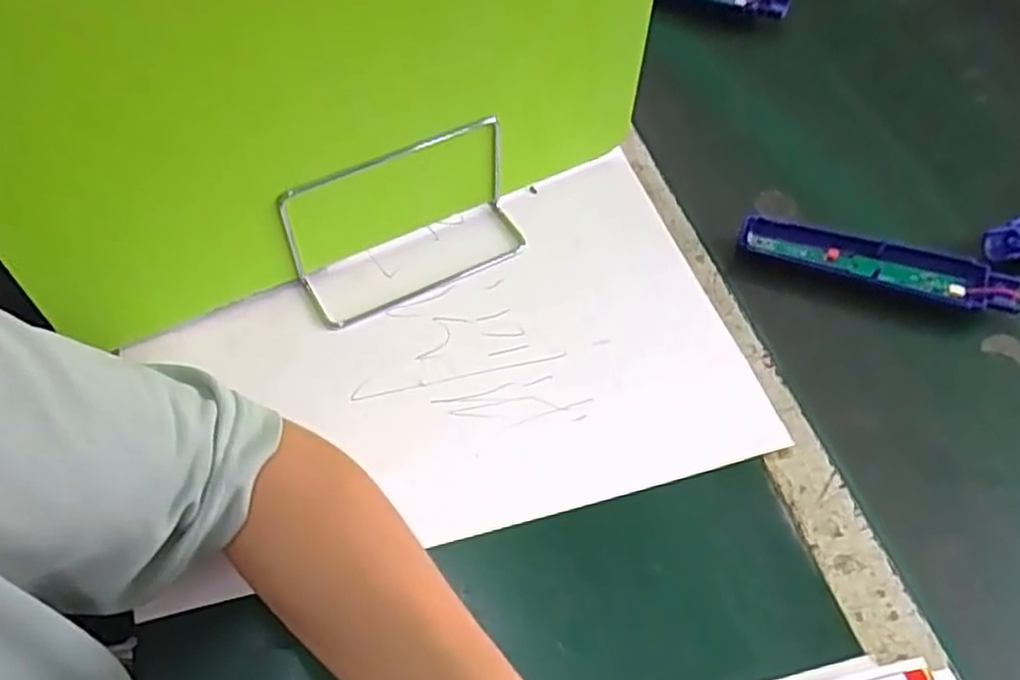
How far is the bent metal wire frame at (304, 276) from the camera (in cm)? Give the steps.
Endpoints: (291, 263), (502, 185)
Real span ≈ 14.1 cm
Span in pixels = √((502 - 291)² + (263 - 185)²) = 225 px
Focal length ≈ 770 px
Depth = focal length × real span / span in pixels = 770 × 14.1 / 225 = 48.3 cm
